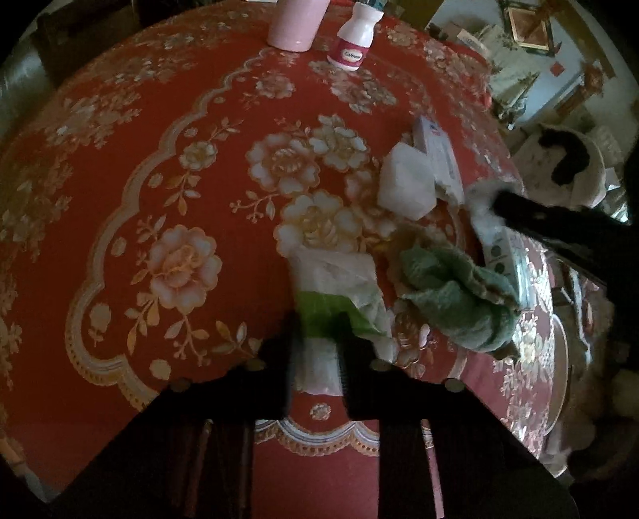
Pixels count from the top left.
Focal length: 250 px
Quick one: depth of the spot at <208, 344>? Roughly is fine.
It's roughly 0.11 m from the lens.
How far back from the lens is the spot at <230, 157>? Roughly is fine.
Somewhere near 0.16 m.
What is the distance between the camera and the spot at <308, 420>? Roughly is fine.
It's roughly 0.12 m from the lens.
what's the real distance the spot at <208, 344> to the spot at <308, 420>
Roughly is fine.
The distance is about 0.07 m.
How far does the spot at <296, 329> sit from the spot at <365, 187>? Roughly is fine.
Just about 0.13 m.
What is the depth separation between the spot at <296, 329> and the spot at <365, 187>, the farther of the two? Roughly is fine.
Depth difference is 0.08 m.
